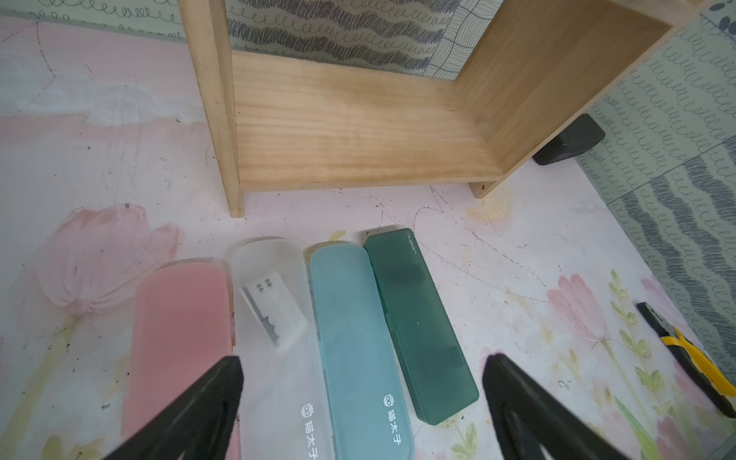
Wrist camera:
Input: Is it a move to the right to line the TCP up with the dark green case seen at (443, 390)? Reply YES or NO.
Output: YES
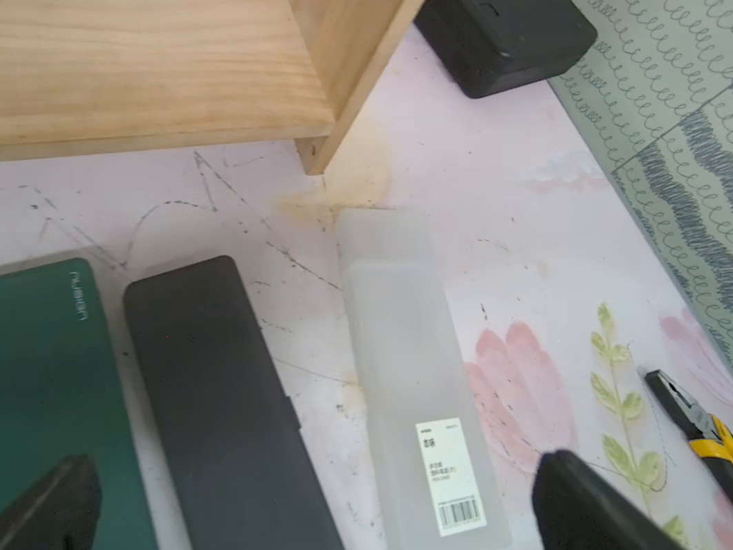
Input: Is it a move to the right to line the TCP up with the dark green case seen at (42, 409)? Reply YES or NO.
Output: NO
